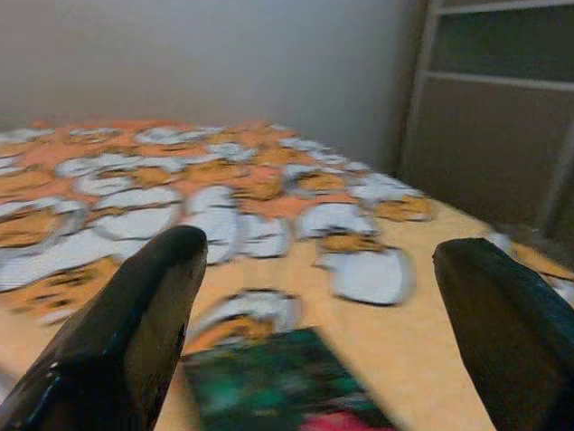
How far does the camera sit from the spot at (476, 330)?
A. 164mm B. 82mm
B. 82mm
How far does the camera sit from the spot at (249, 215)?
A. 1073mm B. 296mm C. 155mm D. 563mm
D. 563mm
How far does the camera sit from the spot at (232, 354)?
A. 146mm B. 304mm
B. 304mm
How far does the camera sit from the spot at (192, 263)?
A. 92mm B. 147mm C. 58mm
A. 92mm
How far does the camera sit from the spot at (374, 348)?
A. 535mm B. 1388mm C. 333mm D. 862mm
C. 333mm
How far does the camera sit from the spot at (347, 353)?
A. 70mm B. 150mm C. 32mm D. 323mm
D. 323mm
If I drew a straight line from the spot at (34, 260) to the spot at (374, 348), how long would it be?
A. 401mm B. 198mm
A. 401mm
